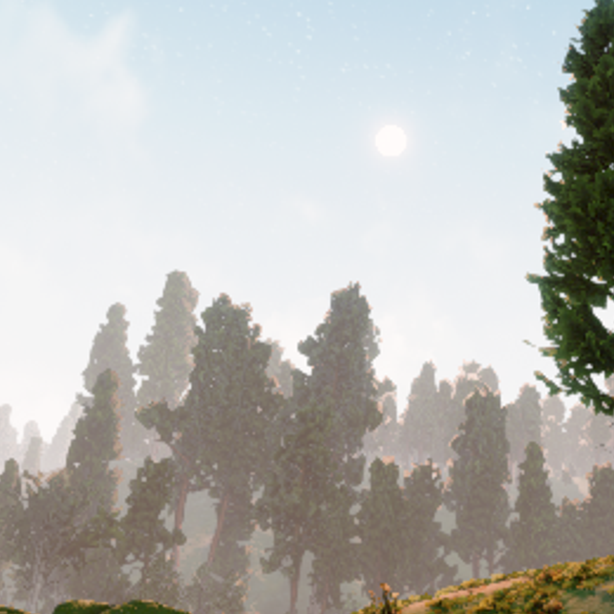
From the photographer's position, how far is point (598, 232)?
19.4 meters

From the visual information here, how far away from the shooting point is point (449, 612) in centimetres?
1526

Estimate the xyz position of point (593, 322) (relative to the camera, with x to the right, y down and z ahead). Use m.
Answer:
(7.48, 0.41, 18.66)

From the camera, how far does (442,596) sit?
17.3 m

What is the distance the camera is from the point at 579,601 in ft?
43.8

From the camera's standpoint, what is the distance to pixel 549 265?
807 inches

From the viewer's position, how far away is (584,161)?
20811 mm

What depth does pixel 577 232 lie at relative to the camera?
19.5m

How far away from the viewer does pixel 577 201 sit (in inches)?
757

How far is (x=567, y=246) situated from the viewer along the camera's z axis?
65.3 feet
